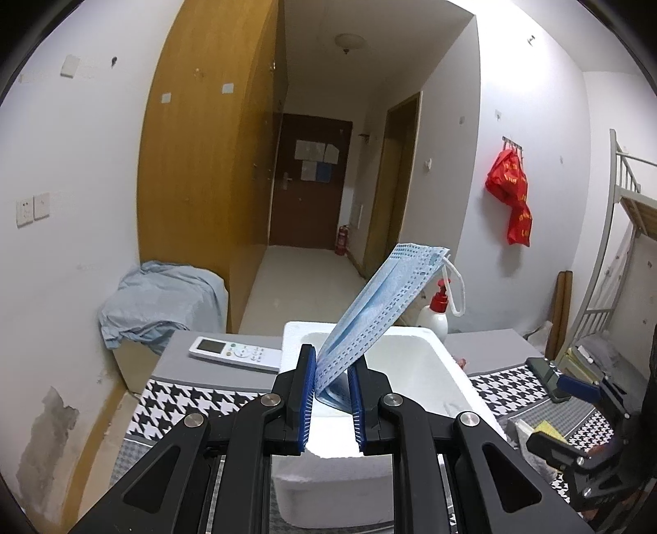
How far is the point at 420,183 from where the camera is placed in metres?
1.756

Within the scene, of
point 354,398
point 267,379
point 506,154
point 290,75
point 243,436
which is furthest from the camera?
point 290,75

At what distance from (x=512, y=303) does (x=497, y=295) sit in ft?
0.713

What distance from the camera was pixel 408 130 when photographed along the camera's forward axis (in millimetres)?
2036

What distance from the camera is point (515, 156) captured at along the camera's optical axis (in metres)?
1.068

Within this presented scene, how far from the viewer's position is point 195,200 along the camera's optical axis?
1.125 meters

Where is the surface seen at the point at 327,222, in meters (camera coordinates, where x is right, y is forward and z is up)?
(-0.042, 3.818, 0.984)

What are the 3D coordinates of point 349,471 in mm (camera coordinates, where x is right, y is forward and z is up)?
(11, 119, -109)

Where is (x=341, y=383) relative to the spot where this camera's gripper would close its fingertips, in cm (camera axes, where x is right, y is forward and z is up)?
(0.5, -1.9, -1.1)

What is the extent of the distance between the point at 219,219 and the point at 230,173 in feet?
0.806

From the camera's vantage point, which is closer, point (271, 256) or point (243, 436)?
point (243, 436)

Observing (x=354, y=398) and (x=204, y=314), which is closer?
(x=354, y=398)

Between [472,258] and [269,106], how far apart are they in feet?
6.836

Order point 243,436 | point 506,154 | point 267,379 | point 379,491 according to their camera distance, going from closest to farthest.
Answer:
point 243,436, point 379,491, point 267,379, point 506,154

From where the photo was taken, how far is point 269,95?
164.1 centimetres

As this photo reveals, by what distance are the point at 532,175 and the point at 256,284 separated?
261.1 centimetres

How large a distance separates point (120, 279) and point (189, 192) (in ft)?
1.950

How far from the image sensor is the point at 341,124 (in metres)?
3.219

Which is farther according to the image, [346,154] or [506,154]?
[346,154]

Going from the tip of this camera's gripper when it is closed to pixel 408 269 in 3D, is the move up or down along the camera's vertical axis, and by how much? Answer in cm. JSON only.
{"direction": "up", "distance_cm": 4.3}

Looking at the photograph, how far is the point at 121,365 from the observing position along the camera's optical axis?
87.1 centimetres

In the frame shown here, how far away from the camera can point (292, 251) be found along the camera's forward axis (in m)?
3.692

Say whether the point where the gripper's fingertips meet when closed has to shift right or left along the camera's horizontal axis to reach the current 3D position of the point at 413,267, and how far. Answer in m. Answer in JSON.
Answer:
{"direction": "right", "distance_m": 0.040}

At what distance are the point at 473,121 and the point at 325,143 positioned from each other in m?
2.672

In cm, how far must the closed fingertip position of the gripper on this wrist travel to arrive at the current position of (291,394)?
5.0

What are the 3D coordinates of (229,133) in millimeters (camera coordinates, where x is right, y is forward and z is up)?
(-500, 1017, 757)

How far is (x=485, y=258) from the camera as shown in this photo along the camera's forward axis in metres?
1.387
